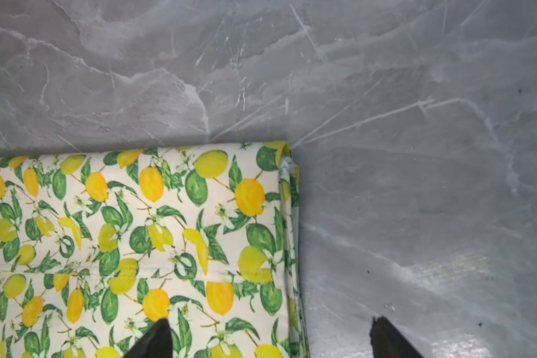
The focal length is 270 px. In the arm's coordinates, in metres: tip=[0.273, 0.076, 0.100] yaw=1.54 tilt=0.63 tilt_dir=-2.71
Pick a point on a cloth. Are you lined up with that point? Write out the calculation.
Cloth: at (104, 242)
Where the gripper would land, going straight down: (315, 274)
Gap right in the image ≈ -0.179 m
Gap up in the image ≈ 0.015 m
Image right, in the arm's axes = (cos(yaw), sin(yaw)) = (cos(1.54), sin(1.54)) = (0.031, 1.000)
Image up, in the arm's axes = (-sin(yaw), cos(yaw)) = (-1.000, 0.031)
Move = gap right × image right + gap up × image up = -0.179 × (0.031, 1.000) + 0.015 × (-1.000, 0.031) = (-0.021, -0.179) m
New position = tip + move = (0.273, 0.076) + (-0.021, -0.179) = (0.252, -0.103) m
Distance to move = √((-0.021)² + (-0.179)²) = 0.180 m
Lined up (within 0.02 m)? 0.180 ≥ 0.02, so no
